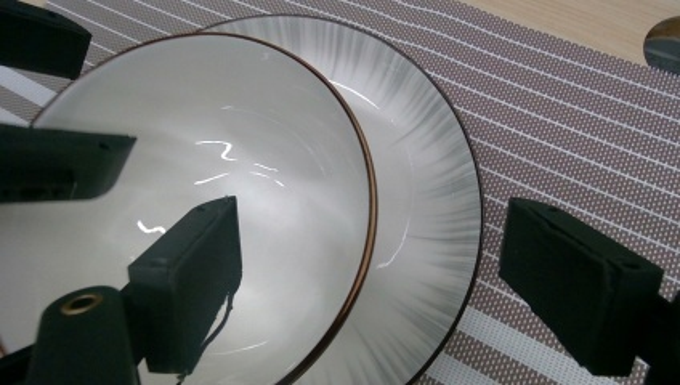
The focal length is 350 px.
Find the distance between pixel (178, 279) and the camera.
6.6 centimeters.
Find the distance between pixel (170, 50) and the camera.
11.9 centimeters.
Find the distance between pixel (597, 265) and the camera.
6.2 centimeters.
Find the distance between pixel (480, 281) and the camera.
15.5 centimeters.
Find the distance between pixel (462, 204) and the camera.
14.0 centimeters.
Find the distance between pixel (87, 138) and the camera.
10.1 centimeters.
